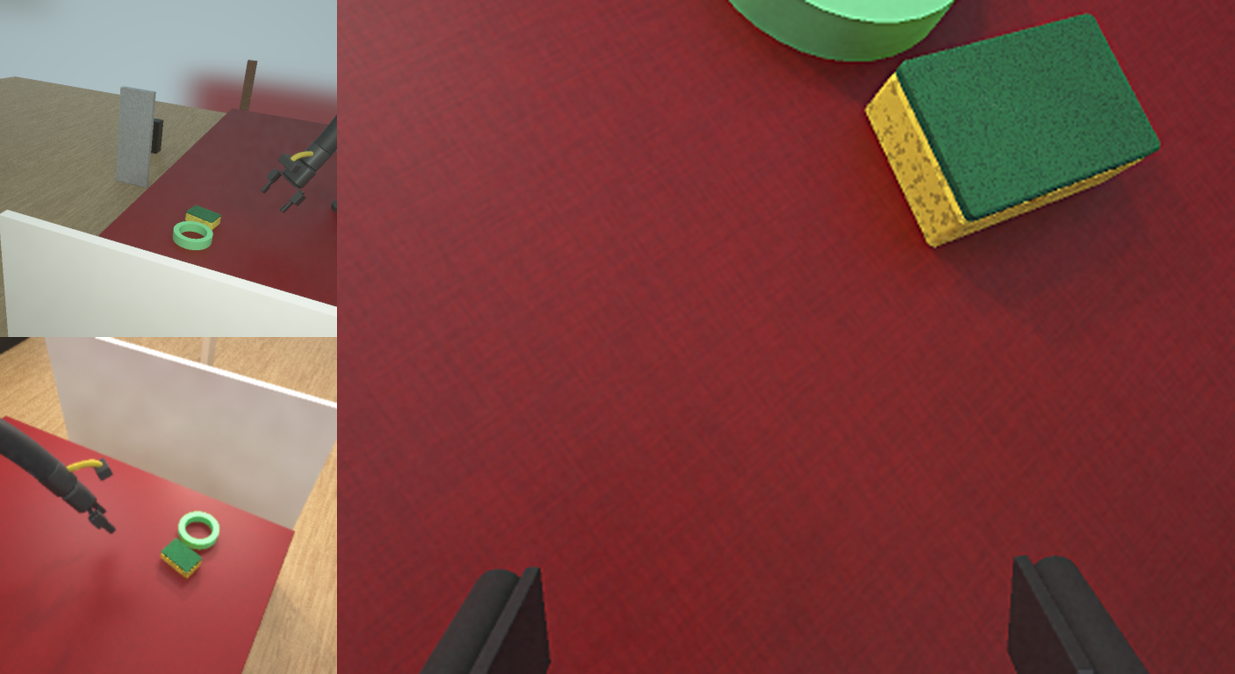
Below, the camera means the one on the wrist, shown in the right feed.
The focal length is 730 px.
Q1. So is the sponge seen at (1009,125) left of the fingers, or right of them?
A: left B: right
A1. B: right

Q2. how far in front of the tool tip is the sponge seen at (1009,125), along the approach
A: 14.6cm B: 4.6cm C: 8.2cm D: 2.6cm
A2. A: 14.6cm

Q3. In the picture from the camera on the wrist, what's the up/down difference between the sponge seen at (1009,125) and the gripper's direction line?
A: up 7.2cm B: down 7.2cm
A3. A: up 7.2cm

